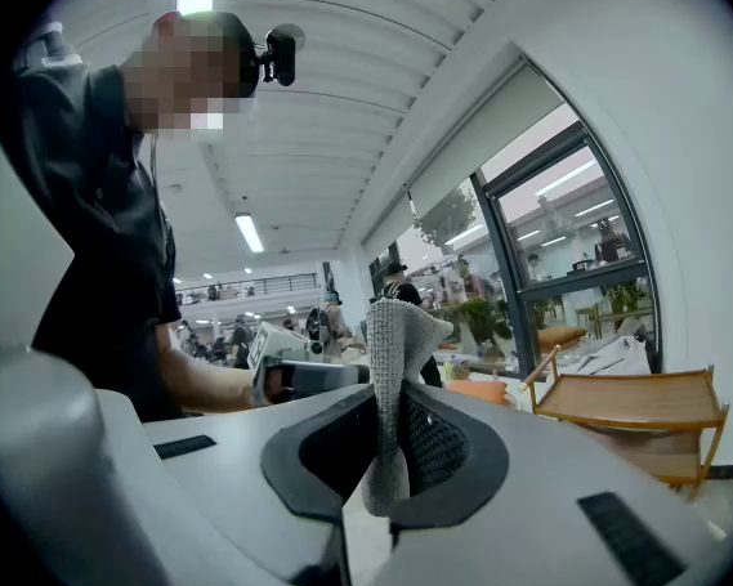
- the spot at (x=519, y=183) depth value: 98.0 cm
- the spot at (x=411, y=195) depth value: 206.3 cm
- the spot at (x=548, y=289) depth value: 91.9 cm
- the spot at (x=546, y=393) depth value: 52.7 cm
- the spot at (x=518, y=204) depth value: 103.2 cm
